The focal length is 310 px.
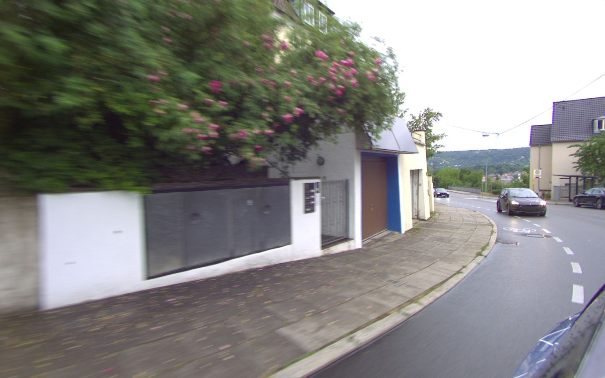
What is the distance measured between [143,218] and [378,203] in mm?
6663

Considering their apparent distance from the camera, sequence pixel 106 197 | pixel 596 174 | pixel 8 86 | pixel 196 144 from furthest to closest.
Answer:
pixel 596 174 → pixel 196 144 → pixel 106 197 → pixel 8 86

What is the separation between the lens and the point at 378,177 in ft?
30.1

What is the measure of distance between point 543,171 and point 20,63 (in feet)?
169

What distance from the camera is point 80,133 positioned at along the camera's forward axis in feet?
11.7

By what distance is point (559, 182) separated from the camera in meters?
36.2

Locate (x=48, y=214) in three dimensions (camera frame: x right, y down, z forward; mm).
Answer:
(-2702, 306, 3382)

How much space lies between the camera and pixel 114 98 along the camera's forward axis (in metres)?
3.26

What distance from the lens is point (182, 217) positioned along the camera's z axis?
4.37 metres

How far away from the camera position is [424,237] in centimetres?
887

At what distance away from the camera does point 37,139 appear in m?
3.28

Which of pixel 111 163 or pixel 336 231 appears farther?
pixel 336 231

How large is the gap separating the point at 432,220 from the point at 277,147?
9952 mm

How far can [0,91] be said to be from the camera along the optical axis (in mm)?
2849

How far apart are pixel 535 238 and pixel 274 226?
817 centimetres

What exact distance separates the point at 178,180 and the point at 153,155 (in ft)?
1.87

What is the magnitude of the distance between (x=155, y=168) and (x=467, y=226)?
10827 millimetres

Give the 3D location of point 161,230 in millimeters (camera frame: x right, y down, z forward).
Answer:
(-1823, 580, 4151)

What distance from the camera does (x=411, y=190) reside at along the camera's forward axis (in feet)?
35.4

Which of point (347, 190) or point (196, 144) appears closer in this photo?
point (196, 144)

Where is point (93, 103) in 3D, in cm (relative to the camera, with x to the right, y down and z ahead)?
(-210, -80, 320)

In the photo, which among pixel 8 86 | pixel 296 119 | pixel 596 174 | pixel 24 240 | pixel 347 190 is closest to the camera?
pixel 8 86

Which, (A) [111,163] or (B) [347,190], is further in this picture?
(B) [347,190]
